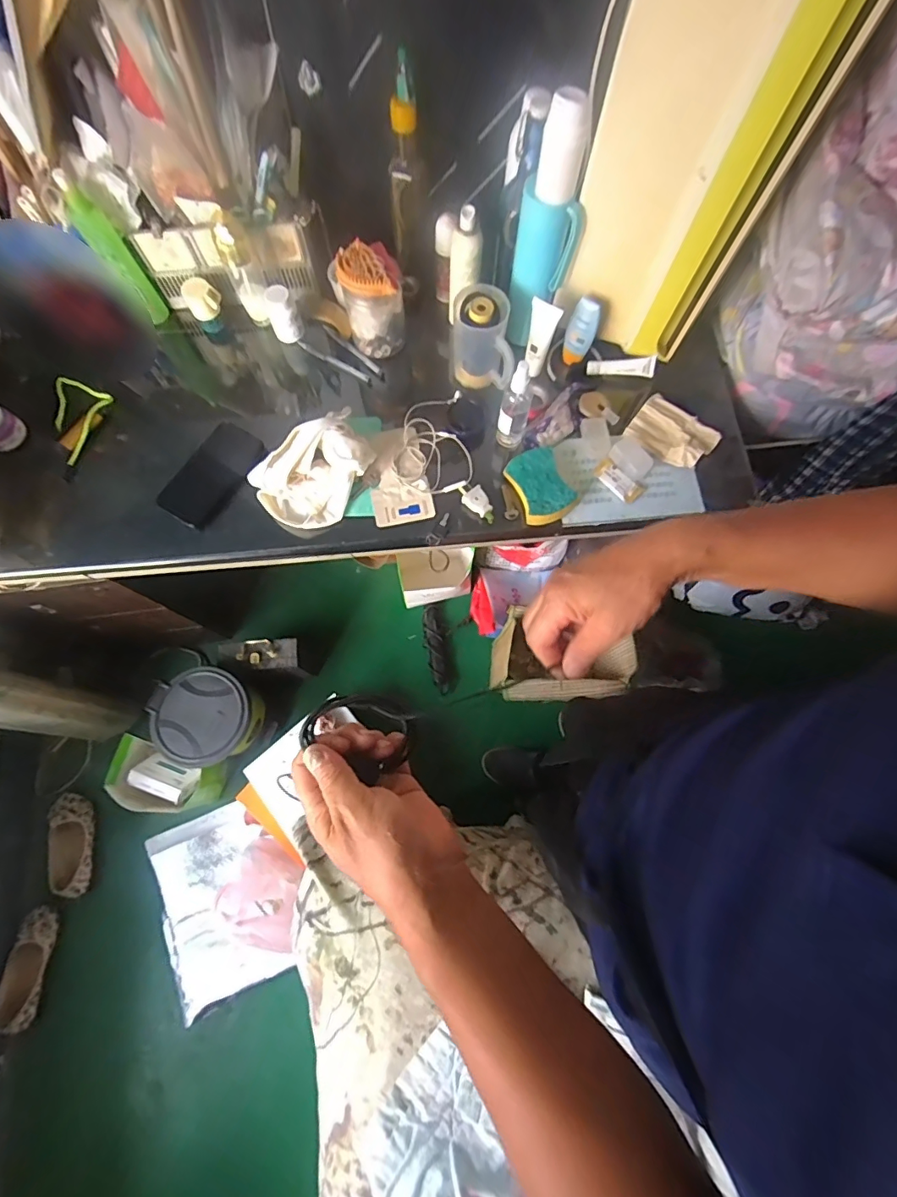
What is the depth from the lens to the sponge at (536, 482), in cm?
68.5
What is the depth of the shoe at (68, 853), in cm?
120.5
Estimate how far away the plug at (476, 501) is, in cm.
68.9
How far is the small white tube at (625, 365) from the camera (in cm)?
73.8
